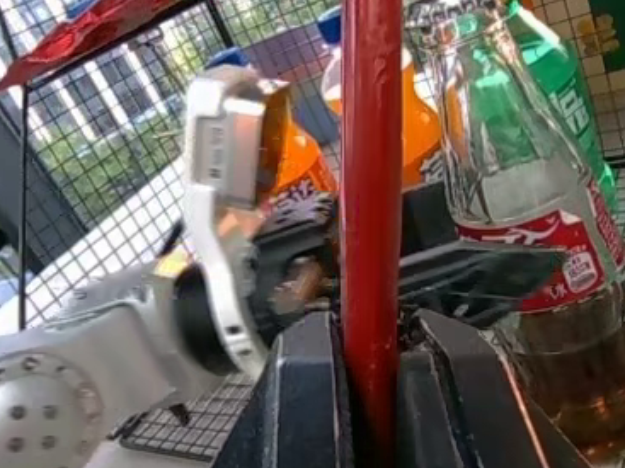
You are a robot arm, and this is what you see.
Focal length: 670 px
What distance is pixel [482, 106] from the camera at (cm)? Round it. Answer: The estimated depth of pixel [482, 106] from the camera is 22 centimetres.
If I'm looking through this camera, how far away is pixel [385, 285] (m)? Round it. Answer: The depth of pixel [385, 285] is 0.08 metres.
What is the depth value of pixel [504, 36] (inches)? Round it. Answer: The distance between the lens and pixel [504, 36] is 9 inches.
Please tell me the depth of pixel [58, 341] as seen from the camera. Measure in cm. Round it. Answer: Measured from the camera, pixel [58, 341] is 24 centimetres away.
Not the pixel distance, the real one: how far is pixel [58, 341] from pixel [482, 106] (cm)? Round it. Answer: The distance from pixel [58, 341] to pixel [482, 106] is 17 centimetres.
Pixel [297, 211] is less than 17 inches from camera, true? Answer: Yes.
